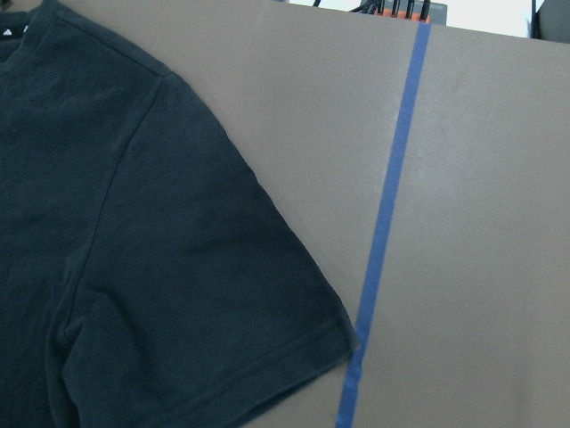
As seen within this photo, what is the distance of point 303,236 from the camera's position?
0.291 m

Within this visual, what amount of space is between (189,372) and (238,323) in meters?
0.044

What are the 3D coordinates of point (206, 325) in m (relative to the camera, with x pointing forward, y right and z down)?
(0.276, -0.054, 0.076)

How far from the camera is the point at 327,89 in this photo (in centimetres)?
32.7

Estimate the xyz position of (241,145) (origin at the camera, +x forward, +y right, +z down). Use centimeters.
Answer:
(31.7, -3.4, -5.2)

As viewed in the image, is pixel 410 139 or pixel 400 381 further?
pixel 410 139

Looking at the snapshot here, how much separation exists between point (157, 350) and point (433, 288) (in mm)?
188

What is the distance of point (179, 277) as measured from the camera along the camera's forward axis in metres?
0.288

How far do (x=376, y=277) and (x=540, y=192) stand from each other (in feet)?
0.433

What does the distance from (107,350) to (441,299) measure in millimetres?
223

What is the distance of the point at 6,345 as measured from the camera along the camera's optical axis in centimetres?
27.4

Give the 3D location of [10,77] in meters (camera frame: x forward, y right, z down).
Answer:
(0.349, -0.235, -0.116)

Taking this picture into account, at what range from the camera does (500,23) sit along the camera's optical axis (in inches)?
17.26

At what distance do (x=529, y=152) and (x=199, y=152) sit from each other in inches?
9.63

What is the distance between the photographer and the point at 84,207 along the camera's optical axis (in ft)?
0.994

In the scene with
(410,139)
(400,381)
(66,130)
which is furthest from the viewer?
(66,130)

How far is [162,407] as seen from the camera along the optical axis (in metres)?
0.262

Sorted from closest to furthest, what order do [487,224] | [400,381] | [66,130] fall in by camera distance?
[400,381]
[487,224]
[66,130]

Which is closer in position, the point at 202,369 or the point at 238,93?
the point at 202,369

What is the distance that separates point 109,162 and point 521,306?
1.010 ft

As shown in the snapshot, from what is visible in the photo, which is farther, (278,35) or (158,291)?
(278,35)

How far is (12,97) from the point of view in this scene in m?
0.343

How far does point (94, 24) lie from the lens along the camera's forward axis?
1.177ft
